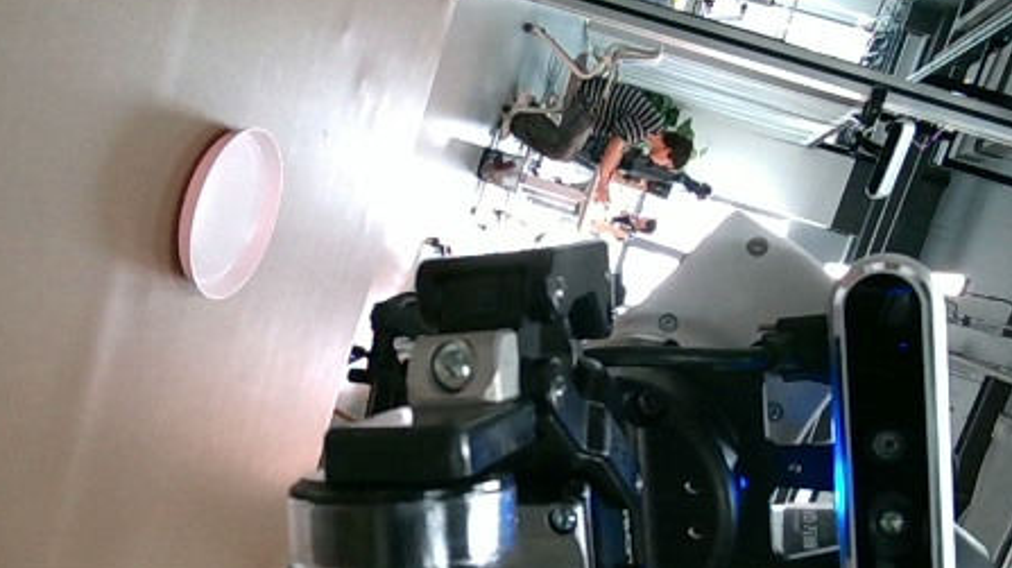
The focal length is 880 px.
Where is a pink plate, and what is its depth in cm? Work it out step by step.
Position in the image: (234, 195)
Edges: (208, 297), (250, 130)
Size in pixels = sqrt((250 - 208)**2 + (297 - 130)**2) = 172 px
True size ~ 18.0 cm
Depth = focal length * true size / size in pixels = 880 * 18.0 / 172 = 92.1 cm
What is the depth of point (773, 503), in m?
0.263
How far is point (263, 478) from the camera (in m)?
1.331
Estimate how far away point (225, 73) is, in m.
0.838
